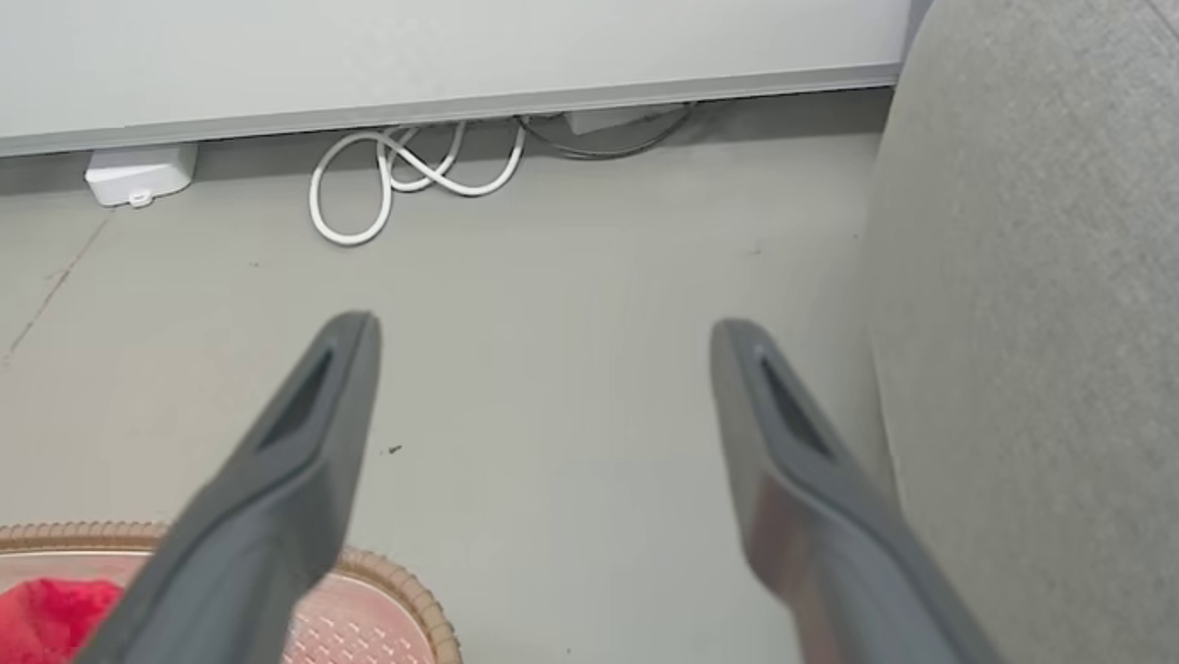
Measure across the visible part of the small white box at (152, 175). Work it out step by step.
Actual span ≈ 9.8 cm
Endpoints: (87, 180), (191, 173)
Span in the image = √((191 − 87)² + (180 − 173)²) = 104 px
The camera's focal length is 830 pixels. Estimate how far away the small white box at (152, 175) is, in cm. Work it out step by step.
Distance = focal length × actual span / span in the image = 830 × 9.8 / 104 = 78.2 cm
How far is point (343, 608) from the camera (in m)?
0.36
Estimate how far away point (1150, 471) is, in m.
0.18
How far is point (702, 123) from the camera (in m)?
0.78
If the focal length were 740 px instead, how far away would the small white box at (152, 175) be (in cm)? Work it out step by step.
Distance = focal length × actual span / span in the image = 740 × 9.8 / 104 = 69.7 cm
